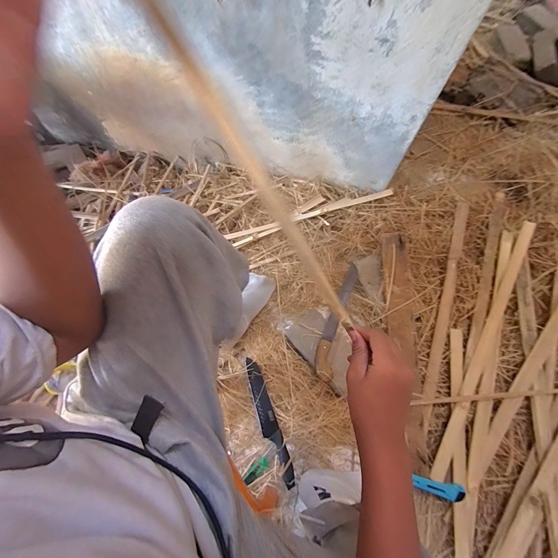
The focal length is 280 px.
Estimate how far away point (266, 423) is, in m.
0.655
